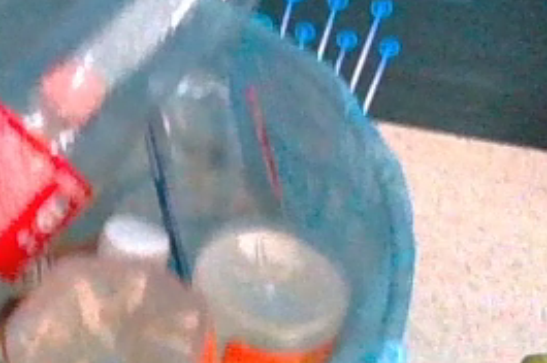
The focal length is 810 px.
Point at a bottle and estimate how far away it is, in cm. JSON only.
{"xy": [9, 168], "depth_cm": 27.8}
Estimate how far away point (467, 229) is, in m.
0.666
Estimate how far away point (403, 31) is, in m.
0.674
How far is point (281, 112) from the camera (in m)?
0.359
